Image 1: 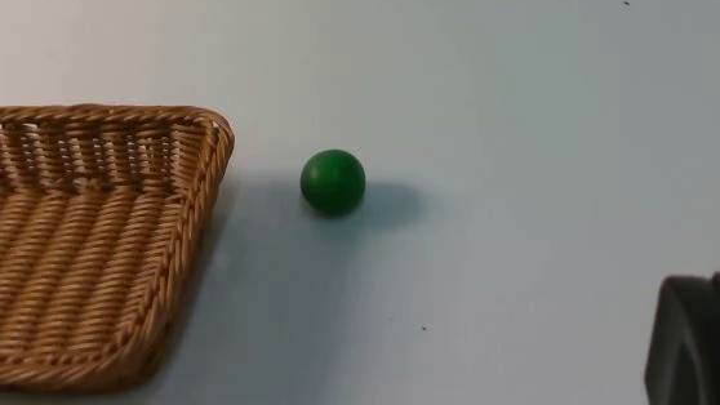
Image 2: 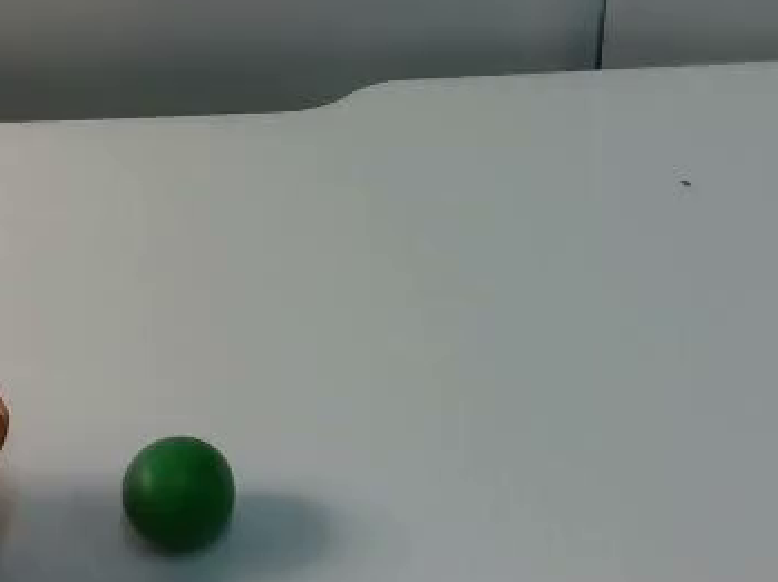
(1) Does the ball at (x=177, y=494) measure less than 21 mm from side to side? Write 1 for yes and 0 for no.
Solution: 0
